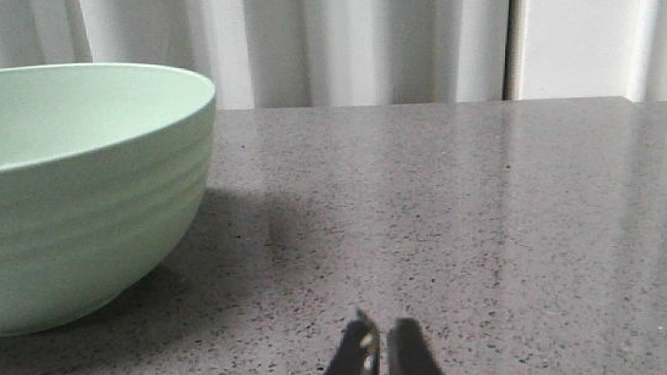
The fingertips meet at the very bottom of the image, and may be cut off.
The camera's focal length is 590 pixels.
gripper translation to the bowl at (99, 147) (millimeters)	left 100, up 12, forward 112
